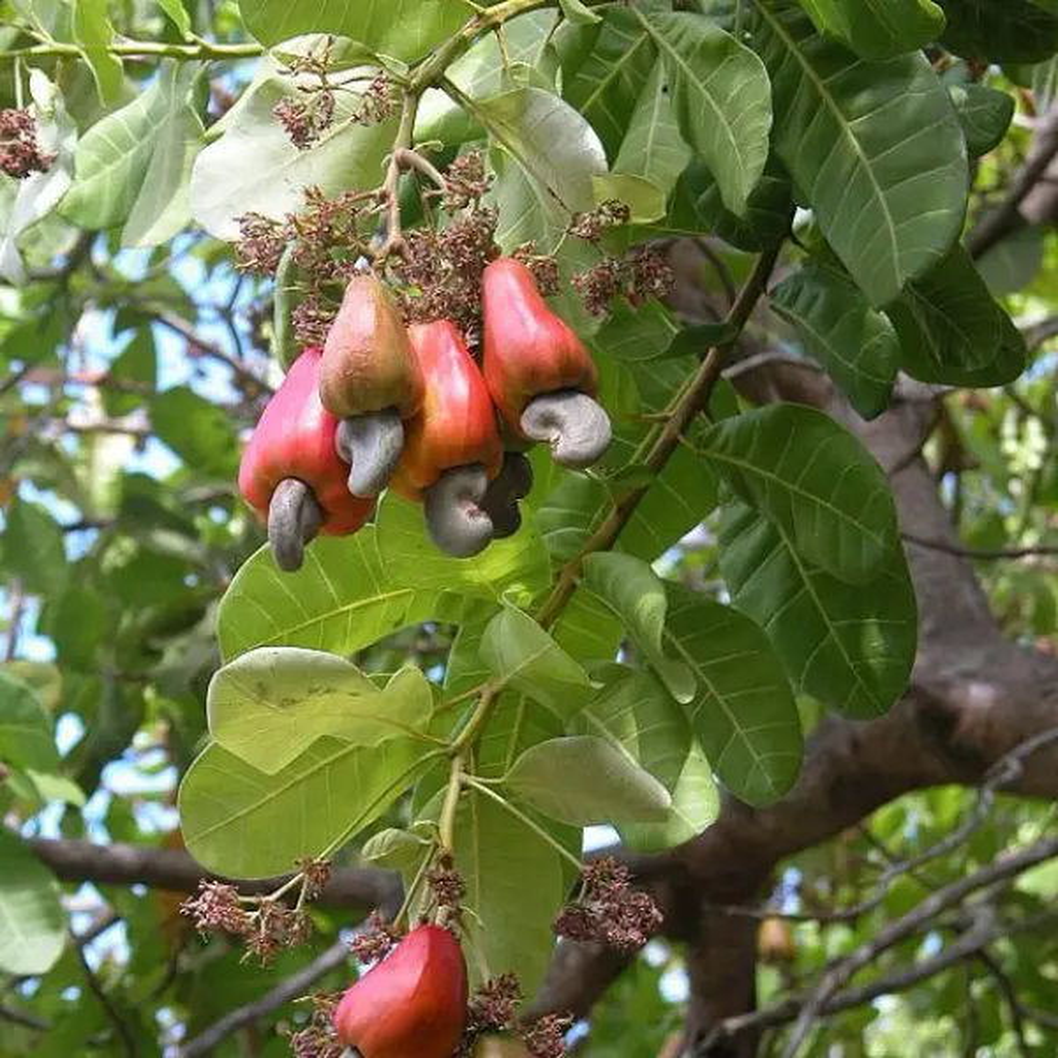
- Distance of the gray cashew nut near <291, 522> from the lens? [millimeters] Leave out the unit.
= 1050
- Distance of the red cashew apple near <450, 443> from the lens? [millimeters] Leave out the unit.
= 1045
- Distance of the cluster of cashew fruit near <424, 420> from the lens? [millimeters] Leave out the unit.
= 1048
